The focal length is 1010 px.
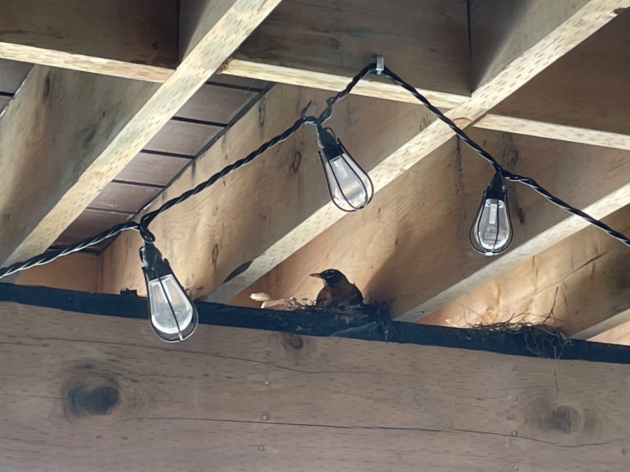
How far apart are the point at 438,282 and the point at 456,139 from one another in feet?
1.03

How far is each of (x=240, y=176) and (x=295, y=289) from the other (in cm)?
57

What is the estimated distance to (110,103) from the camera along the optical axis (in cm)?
163

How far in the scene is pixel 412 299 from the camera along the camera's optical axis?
230 centimetres

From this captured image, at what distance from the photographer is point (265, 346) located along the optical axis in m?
2.10

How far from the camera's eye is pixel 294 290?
110 inches

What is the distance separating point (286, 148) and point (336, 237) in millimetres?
493

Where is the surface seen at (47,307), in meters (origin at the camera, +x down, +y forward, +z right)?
(0.14, 1.95, -0.51)

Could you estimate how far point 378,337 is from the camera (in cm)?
221

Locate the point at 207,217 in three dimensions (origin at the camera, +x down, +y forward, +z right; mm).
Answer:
(-45, 2396, -254)

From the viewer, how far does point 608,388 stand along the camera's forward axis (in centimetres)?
238

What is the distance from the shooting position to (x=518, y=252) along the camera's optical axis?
6.72 ft

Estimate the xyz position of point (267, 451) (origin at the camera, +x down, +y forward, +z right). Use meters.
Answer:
(0.42, 1.99, -0.09)

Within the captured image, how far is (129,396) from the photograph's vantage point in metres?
1.95

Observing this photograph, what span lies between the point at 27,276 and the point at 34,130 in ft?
3.20

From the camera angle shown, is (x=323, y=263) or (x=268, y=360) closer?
(x=268, y=360)

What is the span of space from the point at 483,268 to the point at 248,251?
500mm

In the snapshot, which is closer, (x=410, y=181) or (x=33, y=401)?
(x=33, y=401)

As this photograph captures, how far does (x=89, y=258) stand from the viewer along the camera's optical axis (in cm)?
296

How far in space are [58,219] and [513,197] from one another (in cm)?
91
